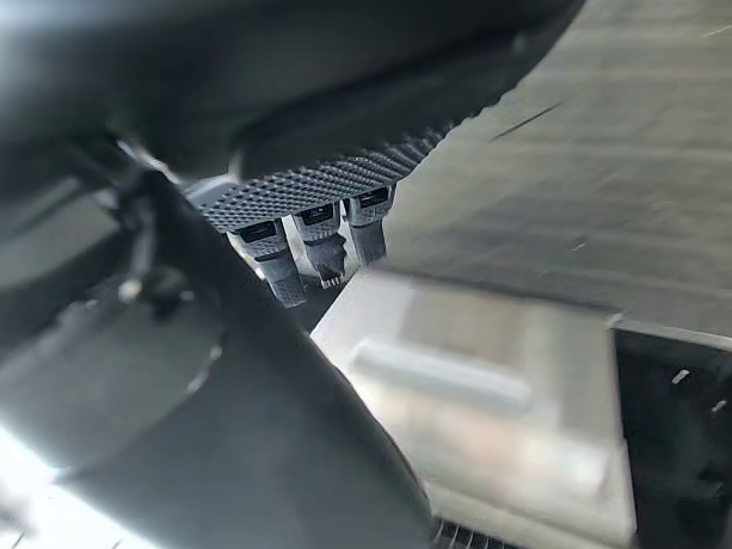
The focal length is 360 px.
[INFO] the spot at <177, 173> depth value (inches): 2.4
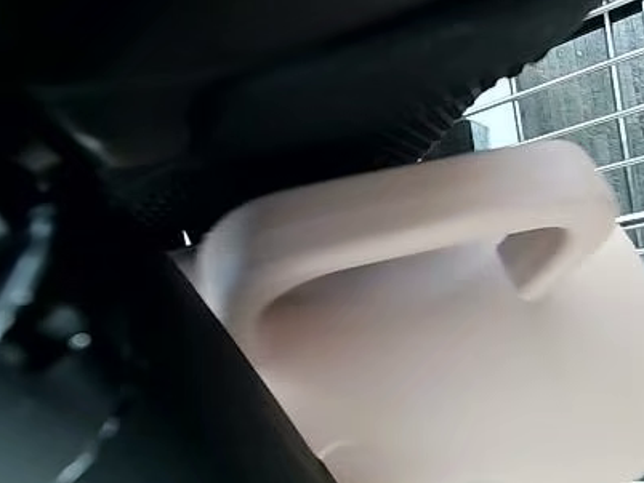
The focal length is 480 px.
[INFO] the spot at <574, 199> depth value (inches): 2.6
